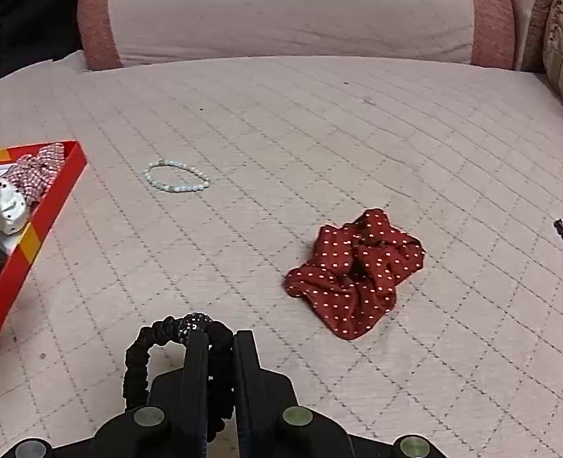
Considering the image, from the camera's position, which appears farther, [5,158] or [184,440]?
[5,158]

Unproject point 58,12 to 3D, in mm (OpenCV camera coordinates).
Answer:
(-422, -445, 576)

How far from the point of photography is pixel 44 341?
0.23 m

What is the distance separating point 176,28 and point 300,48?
20.9 cm

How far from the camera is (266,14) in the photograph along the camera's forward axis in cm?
54.3

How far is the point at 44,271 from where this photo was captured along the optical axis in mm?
282

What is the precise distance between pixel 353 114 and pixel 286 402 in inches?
15.28

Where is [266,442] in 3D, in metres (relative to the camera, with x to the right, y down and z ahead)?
(-0.002, 0.043, 0.069)

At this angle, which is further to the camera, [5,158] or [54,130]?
[54,130]

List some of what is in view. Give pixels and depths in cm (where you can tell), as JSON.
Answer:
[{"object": "black beaded hair tie", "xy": [151, 347]}, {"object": "red tray", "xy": [46, 210], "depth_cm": 30.7}]

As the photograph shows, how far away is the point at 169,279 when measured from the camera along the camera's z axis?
0.921 feet

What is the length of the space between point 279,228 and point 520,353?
0.703ft

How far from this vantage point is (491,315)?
0.806ft

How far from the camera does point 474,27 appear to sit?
0.52m

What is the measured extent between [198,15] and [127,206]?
393 mm

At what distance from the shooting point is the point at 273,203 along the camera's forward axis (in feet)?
1.10

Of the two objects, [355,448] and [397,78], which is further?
[397,78]

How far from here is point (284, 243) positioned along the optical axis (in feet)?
0.99
